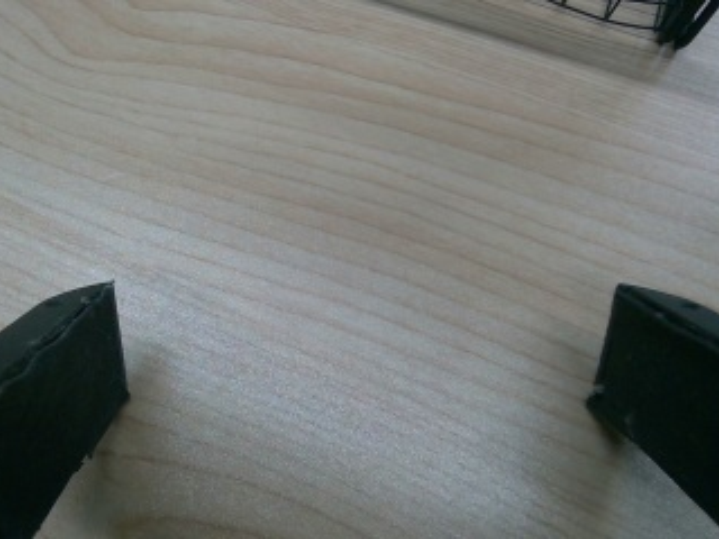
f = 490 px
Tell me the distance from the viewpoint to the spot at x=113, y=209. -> 11.0 cm
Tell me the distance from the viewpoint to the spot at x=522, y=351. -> 10.2 cm
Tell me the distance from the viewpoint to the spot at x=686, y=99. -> 13.7 cm
